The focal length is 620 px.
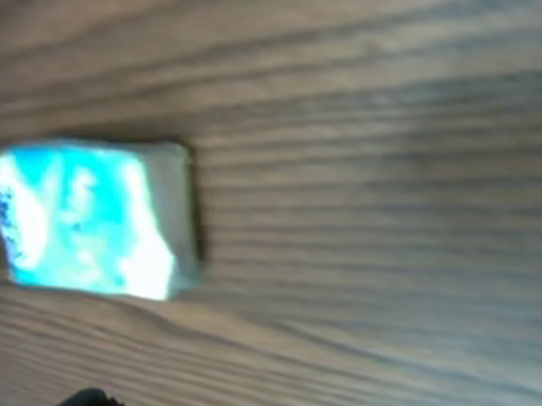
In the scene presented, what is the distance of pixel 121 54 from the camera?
0.787ft

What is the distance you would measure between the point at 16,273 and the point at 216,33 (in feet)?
0.398

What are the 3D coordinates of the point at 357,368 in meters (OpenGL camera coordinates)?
(0.033, -0.061, -0.226)

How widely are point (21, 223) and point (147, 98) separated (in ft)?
0.212

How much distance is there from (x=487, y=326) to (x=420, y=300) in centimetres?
2.4

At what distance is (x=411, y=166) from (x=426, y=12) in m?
0.048

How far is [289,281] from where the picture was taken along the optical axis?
0.231 metres

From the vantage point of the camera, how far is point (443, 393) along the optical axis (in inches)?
8.35

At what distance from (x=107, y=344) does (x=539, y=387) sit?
7.11 inches

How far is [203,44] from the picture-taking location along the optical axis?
0.730 feet

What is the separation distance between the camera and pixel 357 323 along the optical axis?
0.221 meters

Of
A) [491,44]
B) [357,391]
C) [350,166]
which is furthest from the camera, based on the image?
[357,391]

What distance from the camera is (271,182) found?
0.732 ft

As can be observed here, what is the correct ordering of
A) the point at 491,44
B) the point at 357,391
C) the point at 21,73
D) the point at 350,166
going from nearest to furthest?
the point at 491,44
the point at 350,166
the point at 357,391
the point at 21,73

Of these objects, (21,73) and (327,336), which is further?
(21,73)

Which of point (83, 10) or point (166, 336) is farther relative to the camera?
point (166, 336)

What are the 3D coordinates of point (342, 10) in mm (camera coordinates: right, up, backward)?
(23, 61, -195)

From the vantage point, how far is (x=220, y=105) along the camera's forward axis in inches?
8.87

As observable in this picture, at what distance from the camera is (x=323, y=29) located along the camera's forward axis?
7.86 inches

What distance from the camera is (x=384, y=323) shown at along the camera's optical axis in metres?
0.216

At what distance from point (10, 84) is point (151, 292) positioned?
0.110 m

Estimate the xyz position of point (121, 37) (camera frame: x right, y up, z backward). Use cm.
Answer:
(-5.3, 6.1, -23.8)

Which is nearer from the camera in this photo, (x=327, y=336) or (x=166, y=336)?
(x=327, y=336)
